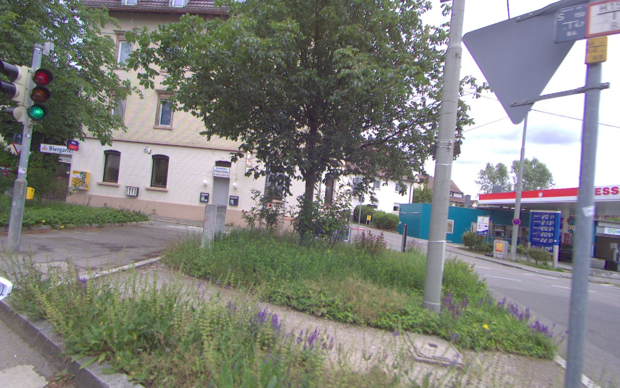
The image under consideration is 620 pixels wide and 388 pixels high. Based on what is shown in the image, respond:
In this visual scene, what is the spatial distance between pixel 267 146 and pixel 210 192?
11470mm

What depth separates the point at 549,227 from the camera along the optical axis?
1957 centimetres

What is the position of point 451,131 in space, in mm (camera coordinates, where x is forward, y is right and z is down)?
(4708, 2077, -1014)

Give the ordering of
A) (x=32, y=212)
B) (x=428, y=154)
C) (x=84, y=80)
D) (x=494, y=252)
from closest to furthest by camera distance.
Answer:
1. (x=428, y=154)
2. (x=32, y=212)
3. (x=84, y=80)
4. (x=494, y=252)

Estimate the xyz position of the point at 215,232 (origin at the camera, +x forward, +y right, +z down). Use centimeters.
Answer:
(693, -209, 62)

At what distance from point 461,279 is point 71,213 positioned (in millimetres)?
10620

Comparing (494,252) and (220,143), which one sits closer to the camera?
(220,143)

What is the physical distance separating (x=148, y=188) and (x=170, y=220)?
3.23 metres

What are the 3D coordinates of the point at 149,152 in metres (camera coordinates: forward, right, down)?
(18.87, -9.55, -2.83)

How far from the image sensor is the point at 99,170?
19.2 meters

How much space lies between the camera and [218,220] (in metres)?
7.05

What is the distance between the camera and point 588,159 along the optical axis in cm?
181

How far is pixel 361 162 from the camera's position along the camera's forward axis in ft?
31.4

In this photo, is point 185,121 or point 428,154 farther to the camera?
point 185,121

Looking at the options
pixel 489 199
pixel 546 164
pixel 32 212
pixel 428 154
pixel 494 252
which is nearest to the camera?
pixel 428 154

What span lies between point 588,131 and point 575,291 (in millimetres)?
12218

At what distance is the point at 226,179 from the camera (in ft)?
61.3

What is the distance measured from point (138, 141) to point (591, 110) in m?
21.0

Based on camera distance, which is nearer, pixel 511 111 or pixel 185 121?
pixel 511 111

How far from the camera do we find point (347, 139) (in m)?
6.79

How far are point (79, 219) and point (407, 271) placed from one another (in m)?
9.19

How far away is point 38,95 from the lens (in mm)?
5278

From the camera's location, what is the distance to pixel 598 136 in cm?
179
